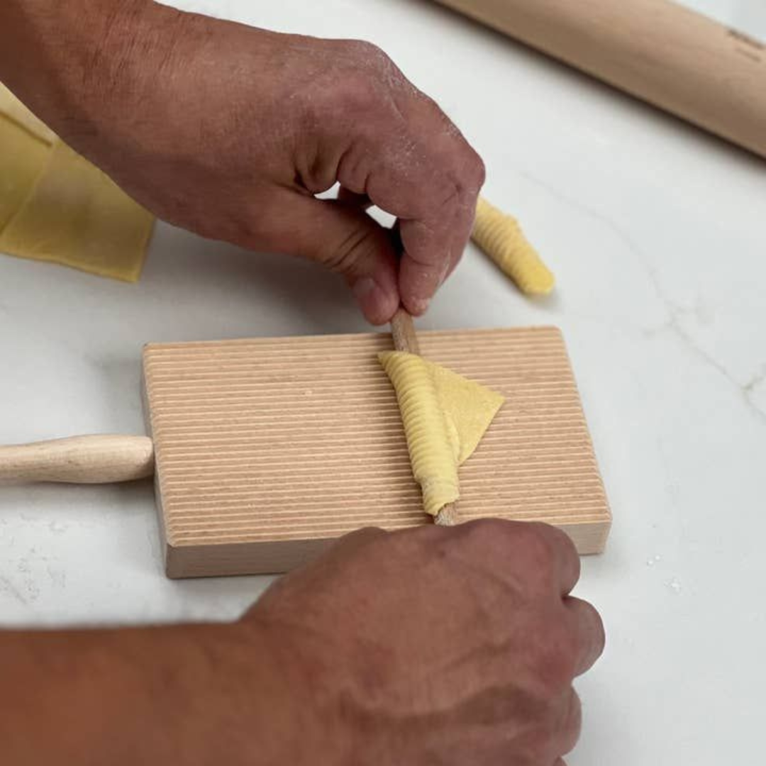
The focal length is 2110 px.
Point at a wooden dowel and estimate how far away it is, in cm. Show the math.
Pixel: (413, 346)
Edge pixels: (398, 309), (450, 525)
Apparent size = √((450 - 398)² + (525 - 309)²) = 222 px
Actual size ≈ 6.8 cm
Distance = focal length × actual size / apparent size = 2110 × 6.8 / 222 = 64.6 cm
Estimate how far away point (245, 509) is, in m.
0.603
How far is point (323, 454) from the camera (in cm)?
61.8
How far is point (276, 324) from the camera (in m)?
0.676
